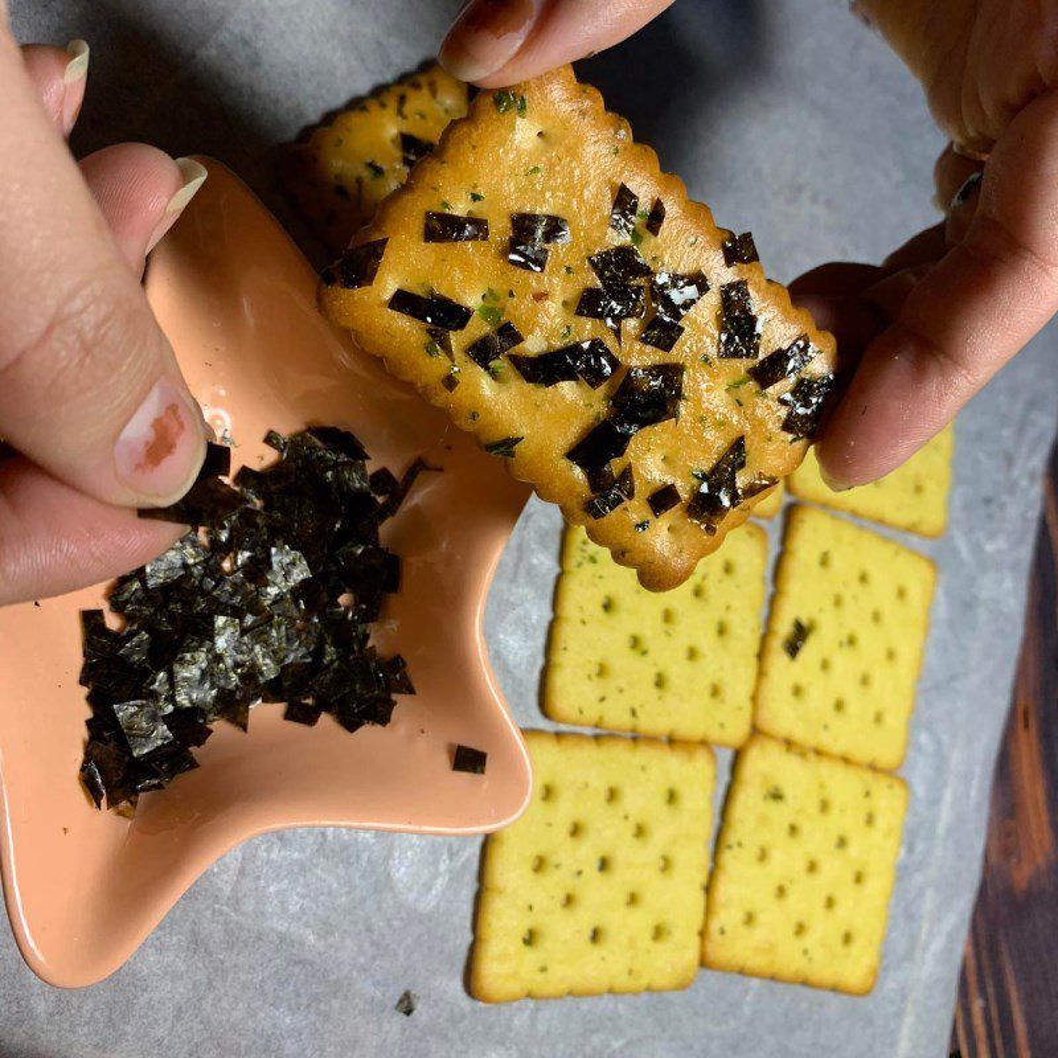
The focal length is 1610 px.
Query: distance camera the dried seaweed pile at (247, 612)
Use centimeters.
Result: 20.9 cm
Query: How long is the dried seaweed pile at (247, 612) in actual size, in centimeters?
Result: 6.0 cm
